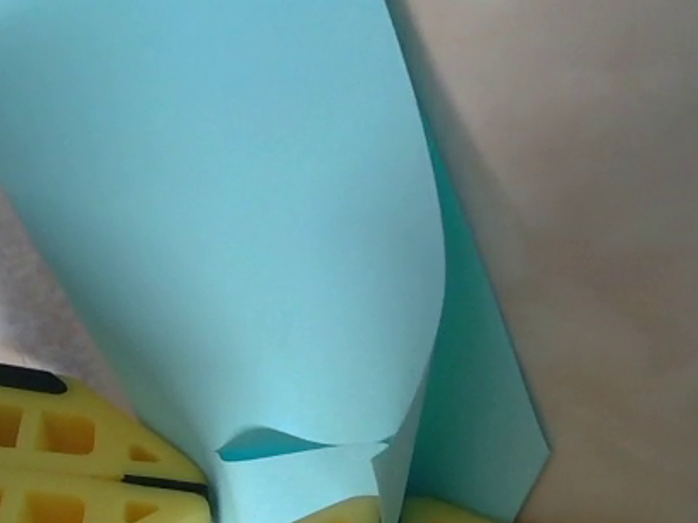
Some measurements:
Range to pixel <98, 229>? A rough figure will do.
About 12 centimetres from the camera.
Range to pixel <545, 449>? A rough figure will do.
About 7 centimetres from the camera.
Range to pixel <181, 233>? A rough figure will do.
About 11 centimetres from the camera.
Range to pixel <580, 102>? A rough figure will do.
About 6 centimetres from the camera.
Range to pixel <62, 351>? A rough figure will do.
About 17 centimetres from the camera.
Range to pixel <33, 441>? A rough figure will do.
About 13 centimetres from the camera.
